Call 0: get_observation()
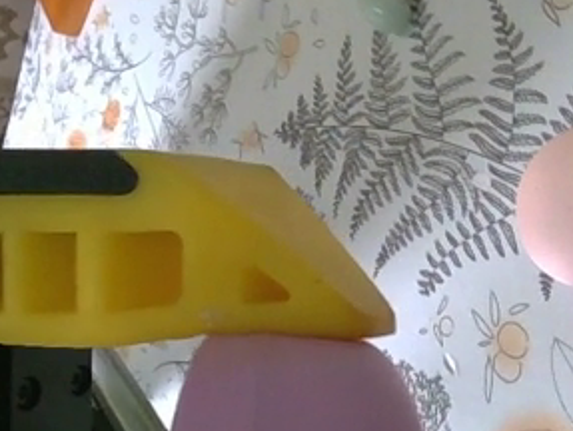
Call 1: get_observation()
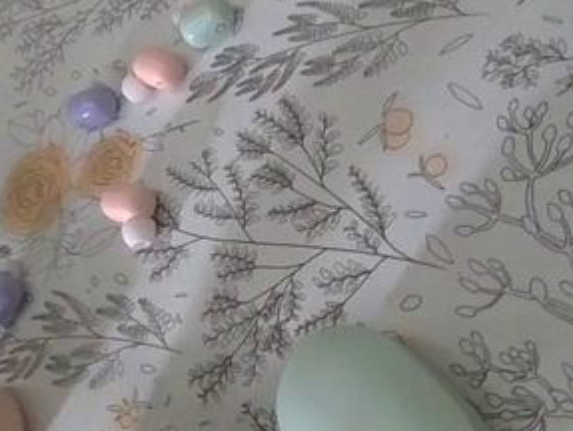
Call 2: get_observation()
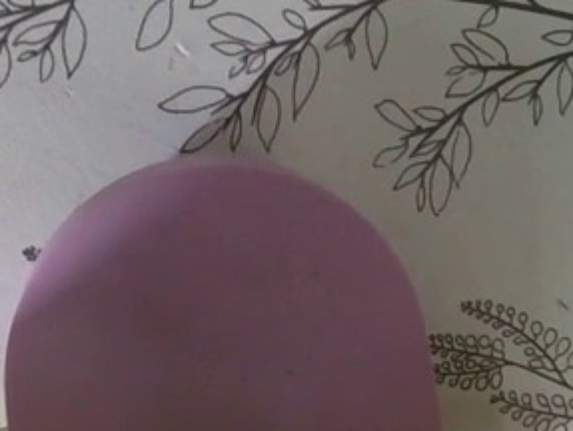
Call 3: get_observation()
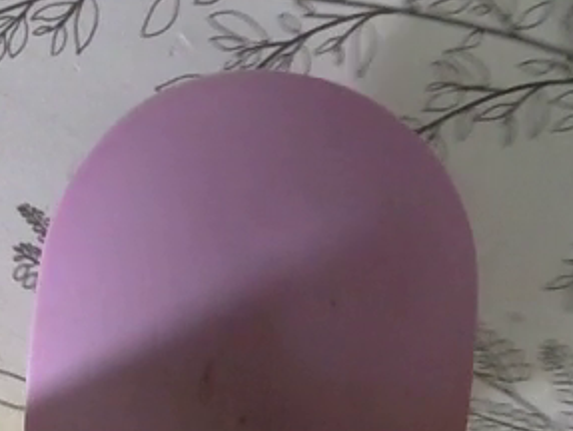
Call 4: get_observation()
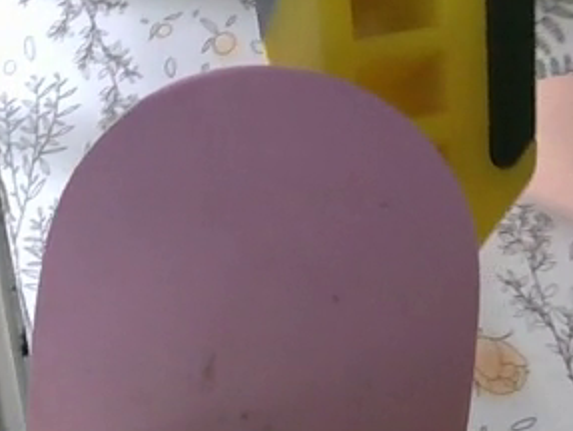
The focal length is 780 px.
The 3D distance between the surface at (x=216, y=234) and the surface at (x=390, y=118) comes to 1.8 cm.
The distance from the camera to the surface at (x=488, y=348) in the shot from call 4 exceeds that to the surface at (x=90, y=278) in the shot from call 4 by 18.5 cm.
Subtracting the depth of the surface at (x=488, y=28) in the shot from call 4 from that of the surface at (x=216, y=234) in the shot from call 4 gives -2.7 cm.
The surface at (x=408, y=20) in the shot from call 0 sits 27.2 cm from the camera.
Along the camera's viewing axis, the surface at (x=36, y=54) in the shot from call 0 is 57.0 cm out.
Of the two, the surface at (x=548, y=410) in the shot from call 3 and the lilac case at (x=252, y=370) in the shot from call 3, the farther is the surface at (x=548, y=410) in the shot from call 3.
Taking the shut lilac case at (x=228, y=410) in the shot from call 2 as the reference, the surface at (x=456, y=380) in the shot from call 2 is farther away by 3.2 cm.
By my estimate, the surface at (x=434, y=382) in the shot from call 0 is 25.6 cm from the camera.
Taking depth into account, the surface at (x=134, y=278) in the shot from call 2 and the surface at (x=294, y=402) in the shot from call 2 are 1.8 cm apart.
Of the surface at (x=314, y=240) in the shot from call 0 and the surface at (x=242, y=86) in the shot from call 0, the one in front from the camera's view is the surface at (x=314, y=240) in the shot from call 0.
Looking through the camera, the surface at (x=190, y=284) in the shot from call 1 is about 26.8 cm away.
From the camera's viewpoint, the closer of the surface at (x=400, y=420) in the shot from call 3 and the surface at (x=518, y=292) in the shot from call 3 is the surface at (x=400, y=420) in the shot from call 3.
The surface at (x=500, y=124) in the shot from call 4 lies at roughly 9.8 cm from the camera.
